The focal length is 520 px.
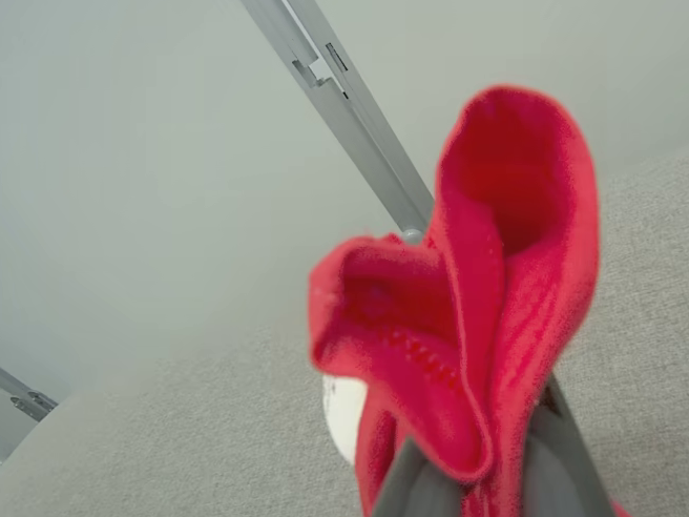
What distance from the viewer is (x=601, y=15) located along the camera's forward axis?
53.5 centimetres

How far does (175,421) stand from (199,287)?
1.832 ft

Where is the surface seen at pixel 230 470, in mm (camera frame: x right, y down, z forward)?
(-70, 134, 341)

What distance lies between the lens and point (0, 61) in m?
0.812

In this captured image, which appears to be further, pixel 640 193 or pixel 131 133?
pixel 131 133

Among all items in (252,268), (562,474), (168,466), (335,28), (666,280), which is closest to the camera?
(562,474)

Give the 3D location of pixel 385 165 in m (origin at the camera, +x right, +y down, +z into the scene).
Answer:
(0.060, -0.128, 0.735)

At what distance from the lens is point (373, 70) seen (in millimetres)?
661

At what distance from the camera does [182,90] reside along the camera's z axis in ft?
2.492

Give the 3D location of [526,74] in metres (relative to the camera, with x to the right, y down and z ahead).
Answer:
(0.214, -0.220, 0.596)

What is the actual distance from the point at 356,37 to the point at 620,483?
589mm

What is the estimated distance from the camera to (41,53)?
0.784 meters

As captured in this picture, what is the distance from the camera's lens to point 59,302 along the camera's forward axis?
1.098 meters

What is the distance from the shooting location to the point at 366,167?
746 mm

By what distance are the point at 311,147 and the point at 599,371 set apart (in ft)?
1.943

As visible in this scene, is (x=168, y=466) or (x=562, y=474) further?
(x=168, y=466)

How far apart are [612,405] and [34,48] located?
0.839m

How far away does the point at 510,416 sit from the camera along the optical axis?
2.82 inches

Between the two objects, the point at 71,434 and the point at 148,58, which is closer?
the point at 71,434

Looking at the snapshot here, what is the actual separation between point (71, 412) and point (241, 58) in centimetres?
45.5

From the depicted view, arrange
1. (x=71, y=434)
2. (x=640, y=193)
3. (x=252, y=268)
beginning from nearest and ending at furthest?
(x=640, y=193) < (x=71, y=434) < (x=252, y=268)

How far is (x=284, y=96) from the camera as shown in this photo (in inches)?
28.36

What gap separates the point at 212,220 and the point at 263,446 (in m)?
0.587
